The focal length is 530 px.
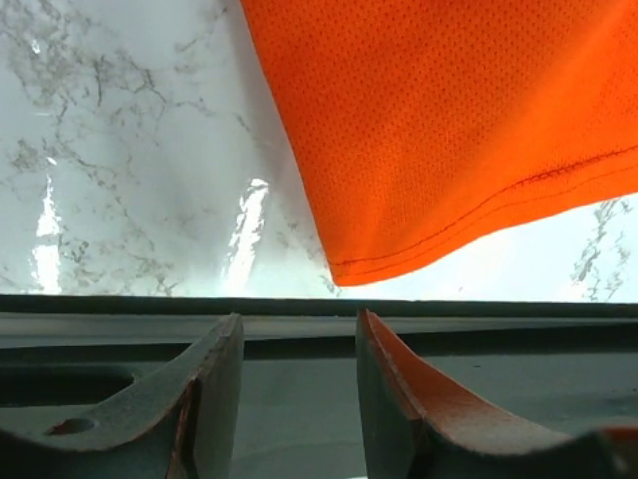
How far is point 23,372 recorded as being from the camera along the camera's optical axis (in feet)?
0.55

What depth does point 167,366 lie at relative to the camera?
10.3cm

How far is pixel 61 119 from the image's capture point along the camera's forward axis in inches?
4.50

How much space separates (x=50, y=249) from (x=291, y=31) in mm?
86

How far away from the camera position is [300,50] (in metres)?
0.11

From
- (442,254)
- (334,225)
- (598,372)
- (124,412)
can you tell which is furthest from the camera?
(598,372)

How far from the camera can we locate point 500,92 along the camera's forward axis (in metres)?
0.12

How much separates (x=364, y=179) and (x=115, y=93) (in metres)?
0.06

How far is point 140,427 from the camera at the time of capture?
0.236ft

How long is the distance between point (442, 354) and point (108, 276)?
14.1 cm

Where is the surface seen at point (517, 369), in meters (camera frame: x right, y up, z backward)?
(0.093, -0.061, -0.248)

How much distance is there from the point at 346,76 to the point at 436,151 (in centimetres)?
3.1

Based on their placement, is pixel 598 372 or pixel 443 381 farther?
pixel 598 372

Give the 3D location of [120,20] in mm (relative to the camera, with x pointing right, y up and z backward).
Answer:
(-39, 43, -103)

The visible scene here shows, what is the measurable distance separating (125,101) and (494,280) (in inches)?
5.54

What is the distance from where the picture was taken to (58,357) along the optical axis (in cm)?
17.0

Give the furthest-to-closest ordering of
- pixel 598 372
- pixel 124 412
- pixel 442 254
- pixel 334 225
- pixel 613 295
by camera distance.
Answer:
pixel 598 372
pixel 613 295
pixel 442 254
pixel 334 225
pixel 124 412

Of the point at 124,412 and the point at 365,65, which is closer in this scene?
the point at 124,412

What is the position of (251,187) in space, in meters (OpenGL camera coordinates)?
(-0.018, 0.014, -0.140)

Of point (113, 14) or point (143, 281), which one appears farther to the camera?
point (143, 281)

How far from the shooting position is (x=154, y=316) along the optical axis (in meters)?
0.17

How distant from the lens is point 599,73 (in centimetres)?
13.3

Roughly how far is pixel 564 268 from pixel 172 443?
17.3 cm
